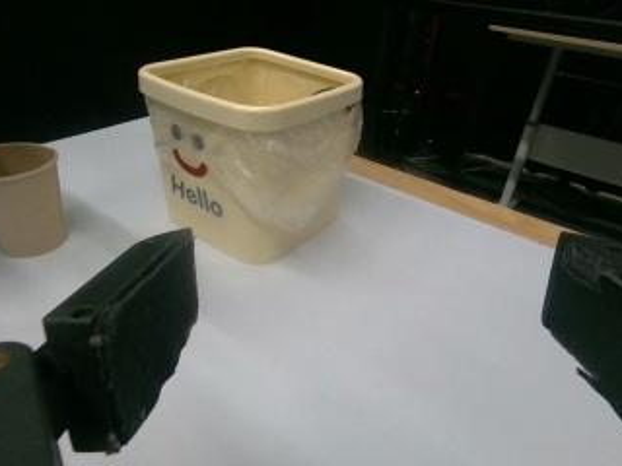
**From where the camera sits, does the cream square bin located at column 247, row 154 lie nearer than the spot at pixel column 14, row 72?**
Yes.

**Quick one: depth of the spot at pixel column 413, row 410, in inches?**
About 10.8 in.

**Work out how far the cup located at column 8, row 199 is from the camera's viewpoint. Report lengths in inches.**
About 13.5 in.

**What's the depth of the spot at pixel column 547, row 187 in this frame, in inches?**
About 81.1 in.

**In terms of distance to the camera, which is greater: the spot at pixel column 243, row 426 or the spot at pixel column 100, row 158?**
The spot at pixel column 100, row 158.

